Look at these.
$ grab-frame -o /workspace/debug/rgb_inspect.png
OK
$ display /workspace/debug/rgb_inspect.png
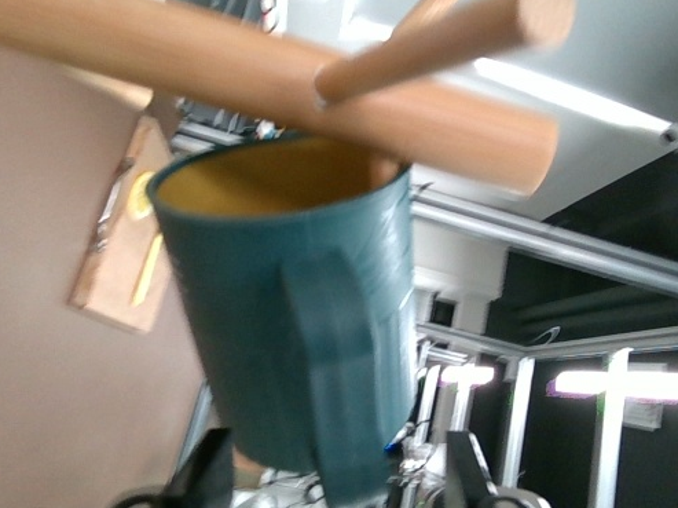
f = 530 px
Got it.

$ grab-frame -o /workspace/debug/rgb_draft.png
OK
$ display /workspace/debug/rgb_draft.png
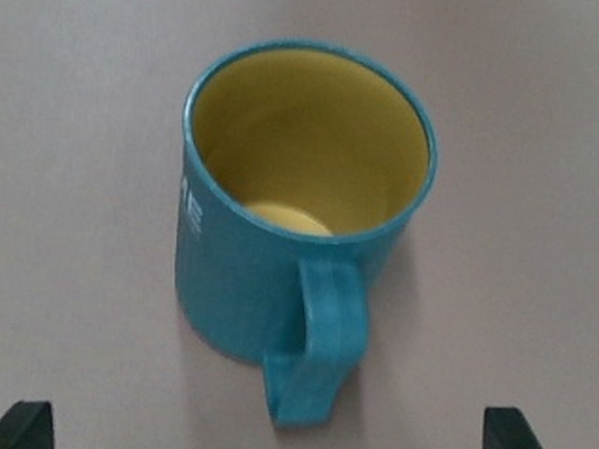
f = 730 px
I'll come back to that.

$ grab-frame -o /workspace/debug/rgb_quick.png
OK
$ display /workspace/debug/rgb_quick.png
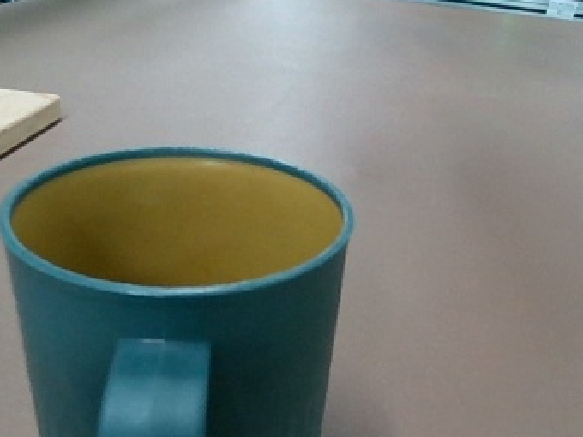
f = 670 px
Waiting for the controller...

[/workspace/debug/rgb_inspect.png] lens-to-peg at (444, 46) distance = 9.0 centimetres
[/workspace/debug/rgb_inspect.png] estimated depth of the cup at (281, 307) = 13.5 centimetres
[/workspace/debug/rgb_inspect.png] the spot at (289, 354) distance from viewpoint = 13.9 centimetres
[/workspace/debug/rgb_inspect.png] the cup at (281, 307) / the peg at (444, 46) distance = 7.4 centimetres
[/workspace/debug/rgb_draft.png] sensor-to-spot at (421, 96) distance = 38.0 centimetres
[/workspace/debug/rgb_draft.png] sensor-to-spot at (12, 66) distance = 33.7 centimetres
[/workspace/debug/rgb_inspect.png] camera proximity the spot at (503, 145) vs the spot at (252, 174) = the spot at (503, 145)
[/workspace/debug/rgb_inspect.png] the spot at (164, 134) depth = 73.6 centimetres
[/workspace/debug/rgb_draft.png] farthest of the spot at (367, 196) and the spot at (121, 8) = the spot at (121, 8)
